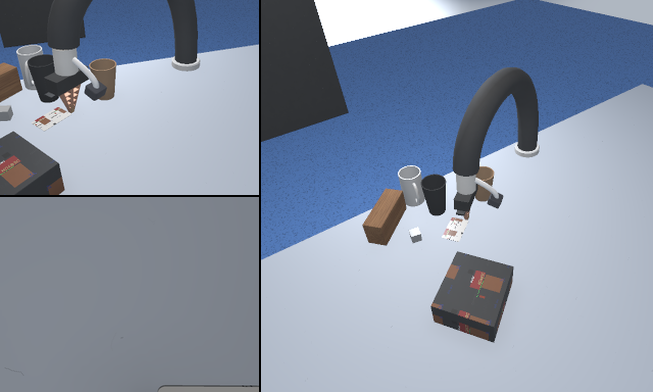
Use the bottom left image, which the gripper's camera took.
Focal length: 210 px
Determine the distance from the surface at (147, 358) to the surface at (146, 291). Around 1.2 in
The surface at (67, 266) is how far from the surface at (36, 256)? Around 0.4 in
What depth does the camera see the surface at (147, 201) at? Around 2.7 in
How far from the camera would you say the surface at (147, 358) is? Around 3.5 in
How far does the camera sit from the surface at (115, 286)? Around 3.1 in
In this photo, does the surface at (67, 266) lie less than 1.9 in from the point the shot was taken from? No
Give me the range from the camera to the surface at (36, 256). Around 2.9 in
Estimate how far from the lens the surface at (70, 353) is. Around 3.4 in
